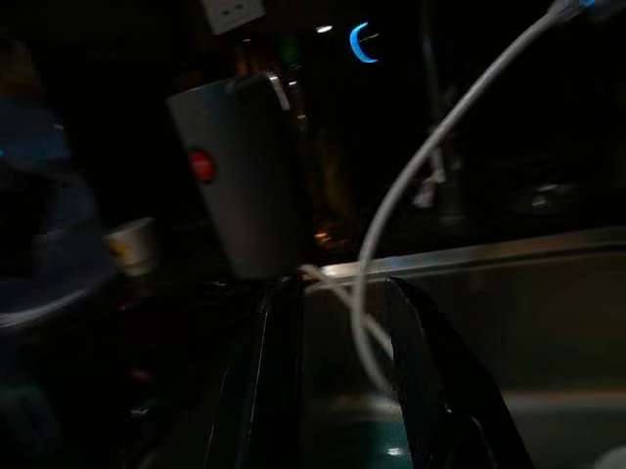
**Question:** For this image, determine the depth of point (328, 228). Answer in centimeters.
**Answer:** 51.4 cm

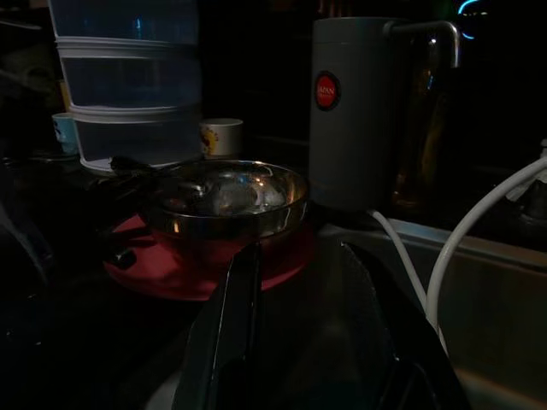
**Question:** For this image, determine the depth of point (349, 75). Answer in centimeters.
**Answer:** 39.9 cm

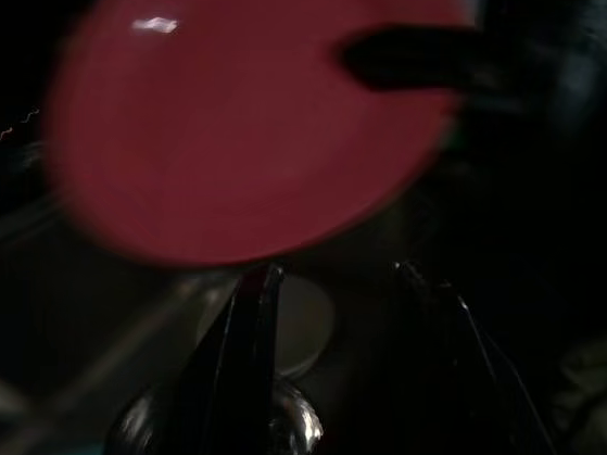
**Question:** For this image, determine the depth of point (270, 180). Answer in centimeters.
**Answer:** 21.5 cm

